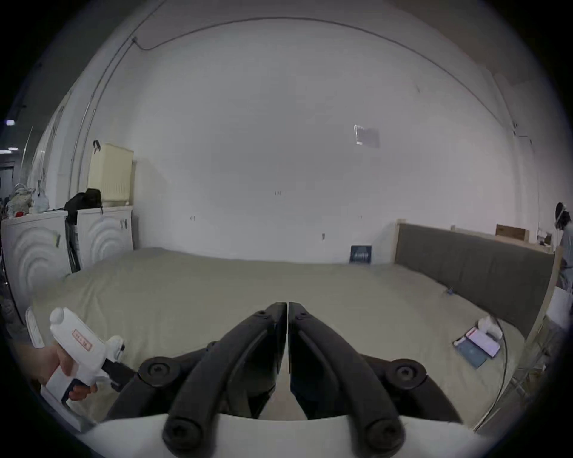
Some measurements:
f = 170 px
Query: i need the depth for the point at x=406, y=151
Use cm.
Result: I'd say 110.3 cm.
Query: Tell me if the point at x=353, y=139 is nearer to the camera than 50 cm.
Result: no
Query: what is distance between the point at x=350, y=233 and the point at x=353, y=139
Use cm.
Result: About 70.6 cm apart.
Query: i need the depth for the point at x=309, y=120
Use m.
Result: Around 1.073 m.
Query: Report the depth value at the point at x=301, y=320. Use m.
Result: I'd estimate 0.083 m.
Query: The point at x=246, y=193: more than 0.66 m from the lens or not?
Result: yes
